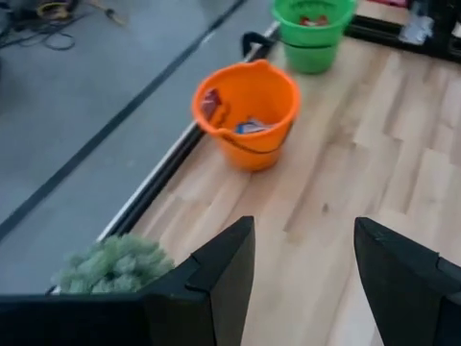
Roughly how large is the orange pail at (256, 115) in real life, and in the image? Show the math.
Physical size ≈ 16.9 cm
Edges: (218, 71), (282, 145)
Size in the image = √((282 − 218)² + (145 − 71)²) = 98 px
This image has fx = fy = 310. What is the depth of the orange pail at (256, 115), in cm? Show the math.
Depth = focal length × physical size ÷ size in the image = 310 × 16.9 ÷ 98 = 53.5 cm
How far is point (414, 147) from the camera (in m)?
0.592
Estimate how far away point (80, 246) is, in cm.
139.5
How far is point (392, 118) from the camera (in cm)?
63.5
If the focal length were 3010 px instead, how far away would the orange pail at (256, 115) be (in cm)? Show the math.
Depth = focal length × physical size ÷ size in the image = 3010 × 16.9 ÷ 98 = 519.1 cm
